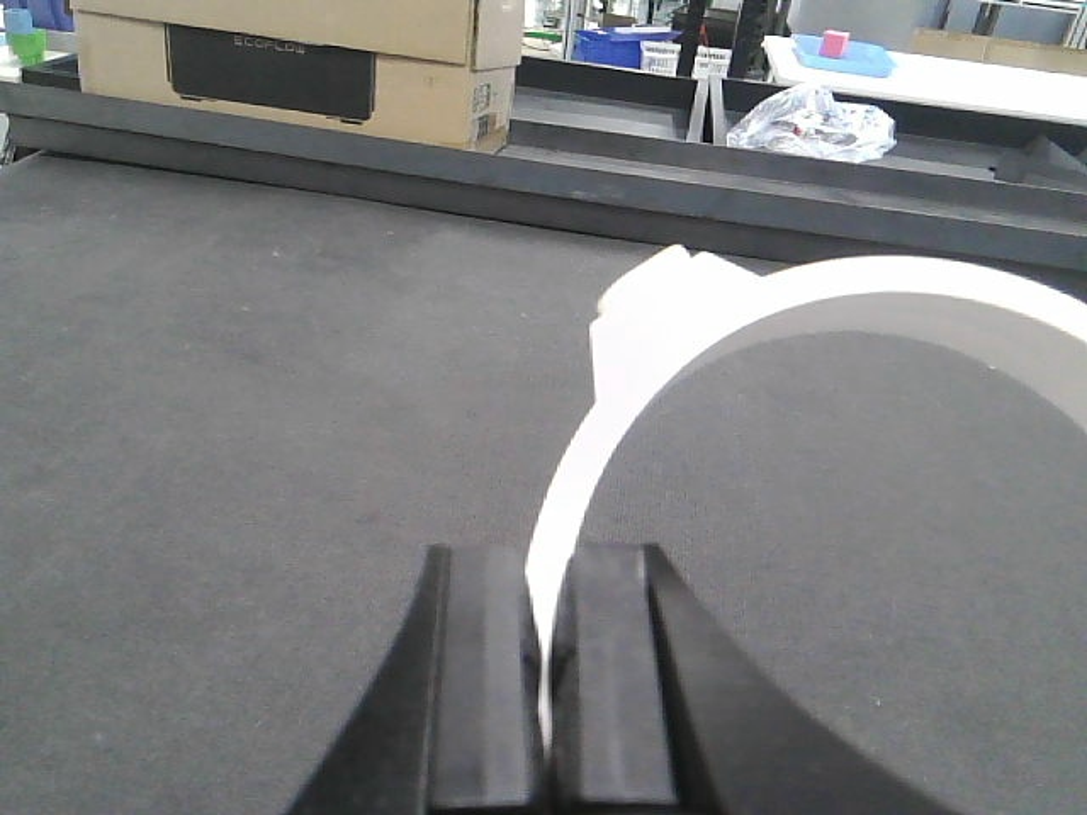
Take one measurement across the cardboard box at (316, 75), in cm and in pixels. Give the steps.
Physical size: about 51.5 cm
Opposite edges: (82, 75), (513, 75)
Size in pixels = 513 - 82 = 431 px
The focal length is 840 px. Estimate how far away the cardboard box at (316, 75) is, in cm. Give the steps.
Depth = focal length * physical size / size in pixels = 840 * 51.5 / 431 = 100.4 cm
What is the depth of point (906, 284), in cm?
14.0
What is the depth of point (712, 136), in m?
1.566
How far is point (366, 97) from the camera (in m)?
0.971
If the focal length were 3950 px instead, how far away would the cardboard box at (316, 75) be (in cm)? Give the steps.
Depth = focal length * physical size / size in pixels = 3950 * 51.5 / 431 = 472.0 cm
